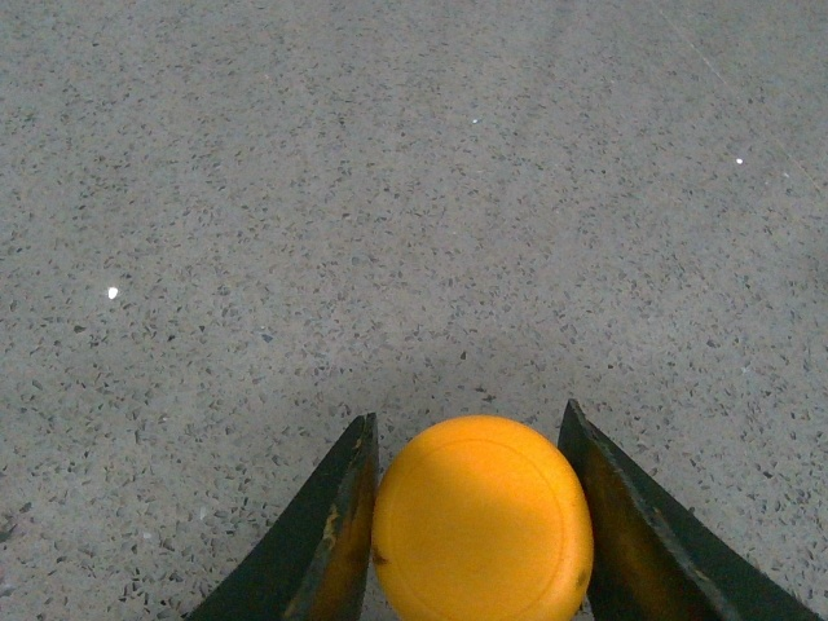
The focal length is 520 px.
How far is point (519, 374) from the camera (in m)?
0.182
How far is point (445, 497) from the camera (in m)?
0.081
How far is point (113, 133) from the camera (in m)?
0.225
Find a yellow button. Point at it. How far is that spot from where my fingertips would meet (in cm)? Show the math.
Where the fingertips would meet: at (459, 426), depth: about 10.2 cm
Yellow button: at (484, 529), depth: about 7.8 cm
Ahead = object depth - fingertip depth = 7.8 - 10.2 = -2.4 cm
Right of the fingertips: about 0.2 cm
Down from the fingertips: about 1.1 cm
Distance = sqrt(ahead^2 + right^2 + down^2) = sqrt((-2.4)^2 + 0.2^2 + 1.1^2) = 2.6 cm
